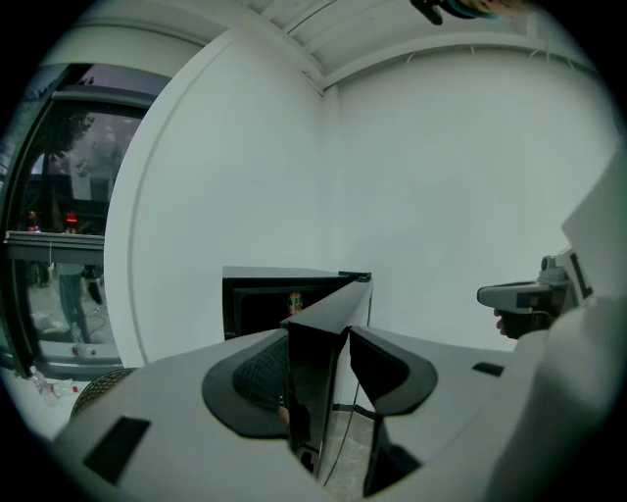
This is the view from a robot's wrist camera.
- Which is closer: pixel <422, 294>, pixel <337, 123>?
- Pixel <422, 294>.
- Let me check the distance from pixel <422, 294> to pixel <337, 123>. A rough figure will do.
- ~1294 mm.
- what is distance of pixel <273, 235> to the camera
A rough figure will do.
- ~724 mm.
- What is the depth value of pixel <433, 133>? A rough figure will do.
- ~549 mm.
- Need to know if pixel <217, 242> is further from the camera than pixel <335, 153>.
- No.
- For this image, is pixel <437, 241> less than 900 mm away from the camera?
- Yes.
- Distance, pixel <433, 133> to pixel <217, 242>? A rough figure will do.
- ~1204 mm.
